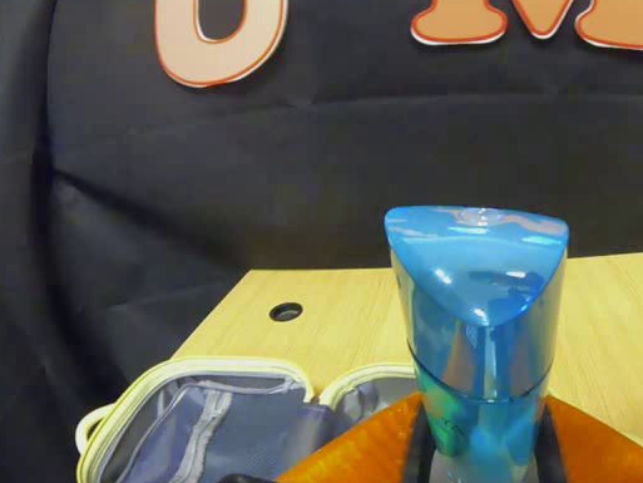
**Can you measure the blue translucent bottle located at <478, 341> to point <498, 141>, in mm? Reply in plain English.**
The vector from the blue translucent bottle located at <478, 341> to point <498, 141> has a length of 521 mm.

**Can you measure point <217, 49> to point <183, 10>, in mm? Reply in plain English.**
The vector from point <217, 49> to point <183, 10> has a length of 118 mm.

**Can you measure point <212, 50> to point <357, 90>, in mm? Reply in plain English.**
The vector from point <212, 50> to point <357, 90> has a length of 255 mm.

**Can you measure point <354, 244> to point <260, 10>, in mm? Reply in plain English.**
The vector from point <354, 244> to point <260, 10> has a length of 454 mm.

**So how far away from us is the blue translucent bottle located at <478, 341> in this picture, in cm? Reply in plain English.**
The blue translucent bottle located at <478, 341> lies at roughly 7.4 cm from the camera.

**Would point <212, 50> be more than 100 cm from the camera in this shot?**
No.

